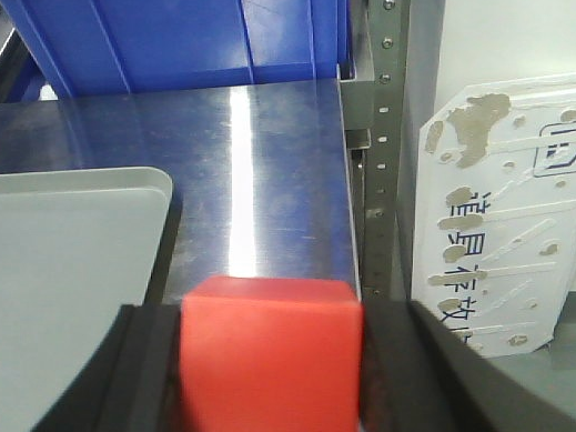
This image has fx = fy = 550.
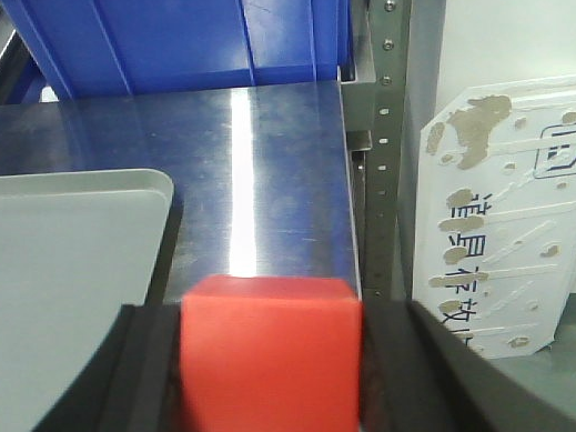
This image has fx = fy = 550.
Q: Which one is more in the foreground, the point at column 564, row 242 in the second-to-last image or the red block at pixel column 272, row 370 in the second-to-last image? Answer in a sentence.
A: When the point at column 564, row 242 in the second-to-last image and the red block at pixel column 272, row 370 in the second-to-last image are compared by distance to the camera, the closer is the red block at pixel column 272, row 370 in the second-to-last image.
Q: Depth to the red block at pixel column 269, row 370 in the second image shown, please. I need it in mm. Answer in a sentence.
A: Along the camera's viewing axis, the red block at pixel column 269, row 370 in the second image shown is 98 millimetres out.
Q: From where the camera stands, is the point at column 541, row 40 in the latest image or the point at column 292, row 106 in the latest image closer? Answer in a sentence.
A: Of the point at column 541, row 40 in the latest image and the point at column 292, row 106 in the latest image, the lower depth value goes to the point at column 292, row 106 in the latest image.
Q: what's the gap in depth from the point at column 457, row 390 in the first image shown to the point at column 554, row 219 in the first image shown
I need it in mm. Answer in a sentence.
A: From the camera, the point at column 554, row 219 in the first image shown is more distant than the point at column 457, row 390 in the first image shown by 902 millimetres.
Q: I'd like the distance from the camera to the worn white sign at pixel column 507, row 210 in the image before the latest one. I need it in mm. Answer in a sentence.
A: Measured from the camera, the worn white sign at pixel column 507, row 210 in the image before the latest one is 963 millimetres away.
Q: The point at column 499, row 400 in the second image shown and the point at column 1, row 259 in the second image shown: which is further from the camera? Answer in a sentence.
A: Of the point at column 499, row 400 in the second image shown and the point at column 1, row 259 in the second image shown, the camera is farther from the point at column 1, row 259 in the second image shown.
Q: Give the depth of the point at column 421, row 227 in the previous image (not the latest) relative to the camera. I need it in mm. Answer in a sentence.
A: As far as I can tell, the point at column 421, row 227 in the previous image (not the latest) is 976 millimetres from the camera.
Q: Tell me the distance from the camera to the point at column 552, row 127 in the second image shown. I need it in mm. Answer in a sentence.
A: The camera sees the point at column 552, row 127 in the second image shown at a depth of 849 millimetres.
